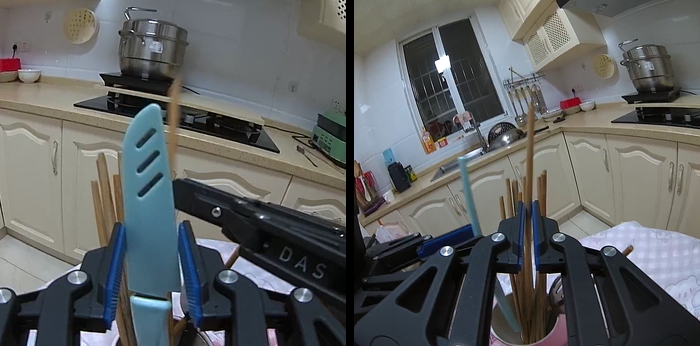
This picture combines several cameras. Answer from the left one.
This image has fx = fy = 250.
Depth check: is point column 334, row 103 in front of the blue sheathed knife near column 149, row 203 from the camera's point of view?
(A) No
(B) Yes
(A) No
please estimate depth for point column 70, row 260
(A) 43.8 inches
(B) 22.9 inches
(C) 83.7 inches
(A) 43.8 inches
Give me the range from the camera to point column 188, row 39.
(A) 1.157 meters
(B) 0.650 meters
(A) 1.157 meters
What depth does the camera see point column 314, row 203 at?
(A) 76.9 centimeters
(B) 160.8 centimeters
(A) 76.9 centimeters
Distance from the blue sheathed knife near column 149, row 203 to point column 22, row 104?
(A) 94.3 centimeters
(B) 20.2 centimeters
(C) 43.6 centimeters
(A) 94.3 centimeters
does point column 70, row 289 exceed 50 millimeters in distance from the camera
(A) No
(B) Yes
(B) Yes
